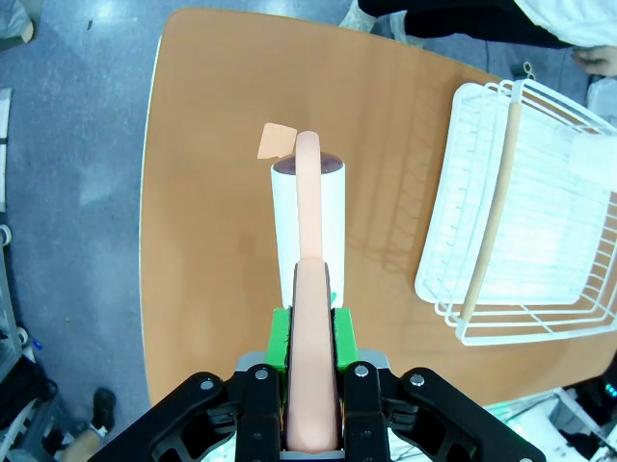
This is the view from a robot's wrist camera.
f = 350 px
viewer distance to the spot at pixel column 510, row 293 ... 52 cm
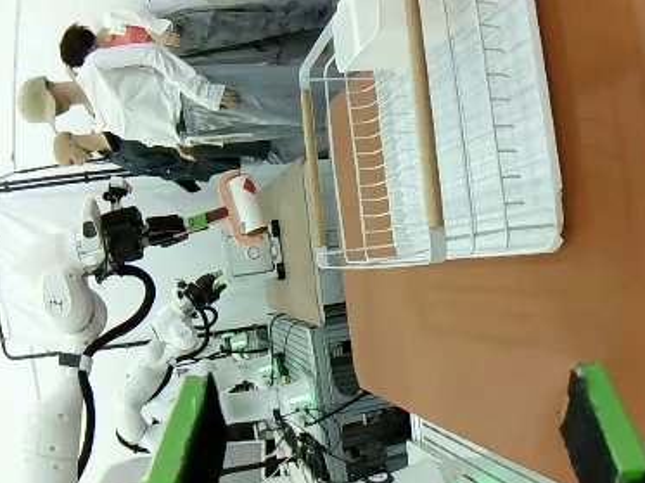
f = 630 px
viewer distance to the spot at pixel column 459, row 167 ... 79 cm
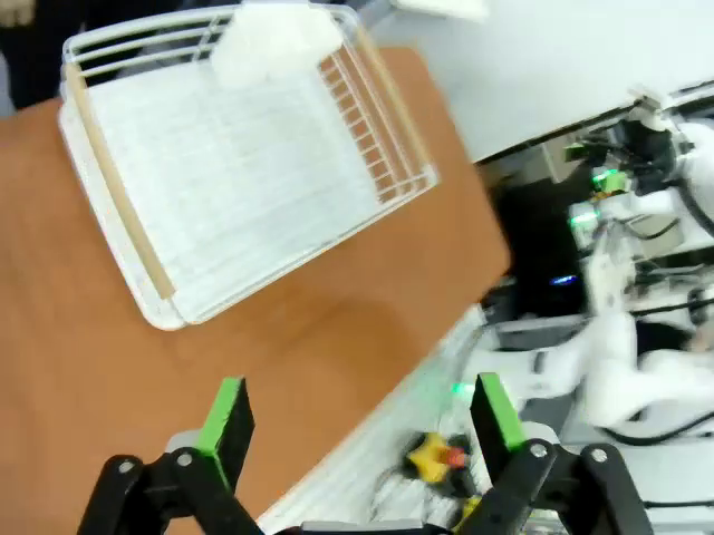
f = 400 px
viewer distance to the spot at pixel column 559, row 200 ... 162 cm
